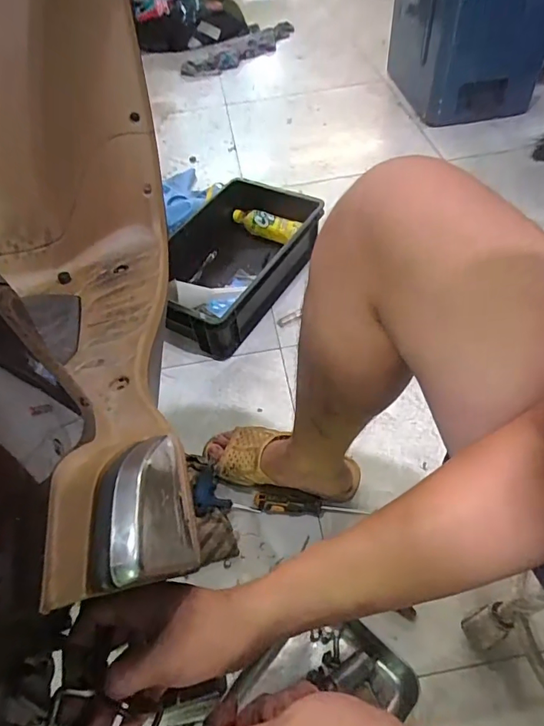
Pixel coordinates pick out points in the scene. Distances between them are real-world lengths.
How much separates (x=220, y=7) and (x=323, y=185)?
5.162ft

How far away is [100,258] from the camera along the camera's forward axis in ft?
2.331

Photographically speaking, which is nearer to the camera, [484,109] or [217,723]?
[217,723]

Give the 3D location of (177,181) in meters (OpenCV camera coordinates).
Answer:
(-0.295, -0.565, 1.439)

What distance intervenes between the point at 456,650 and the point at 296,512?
0.285 meters

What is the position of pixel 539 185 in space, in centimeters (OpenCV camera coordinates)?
(74.0, -48.9, 127.7)

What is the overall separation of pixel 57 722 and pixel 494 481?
1.135ft

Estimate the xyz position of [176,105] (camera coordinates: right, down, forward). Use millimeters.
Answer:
(-360, -971, 1743)

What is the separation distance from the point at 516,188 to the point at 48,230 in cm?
123.4

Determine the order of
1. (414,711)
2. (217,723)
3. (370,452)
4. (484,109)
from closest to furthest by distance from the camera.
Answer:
(217,723) → (414,711) → (370,452) → (484,109)

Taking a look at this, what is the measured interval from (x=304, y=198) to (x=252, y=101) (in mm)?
995

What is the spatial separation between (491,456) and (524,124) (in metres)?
1.400

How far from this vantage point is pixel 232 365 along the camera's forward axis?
965 mm

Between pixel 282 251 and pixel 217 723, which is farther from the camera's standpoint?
pixel 282 251

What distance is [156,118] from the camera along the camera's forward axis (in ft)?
5.700

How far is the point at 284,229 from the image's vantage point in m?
1.166

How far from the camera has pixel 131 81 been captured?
67.4cm

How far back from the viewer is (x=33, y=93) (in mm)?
591

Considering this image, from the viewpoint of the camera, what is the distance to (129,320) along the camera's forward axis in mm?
579

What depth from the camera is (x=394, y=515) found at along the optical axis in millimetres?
341

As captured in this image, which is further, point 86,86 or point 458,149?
point 458,149

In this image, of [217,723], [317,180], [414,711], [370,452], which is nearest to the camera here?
[217,723]

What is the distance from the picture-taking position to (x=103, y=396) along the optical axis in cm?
48.0
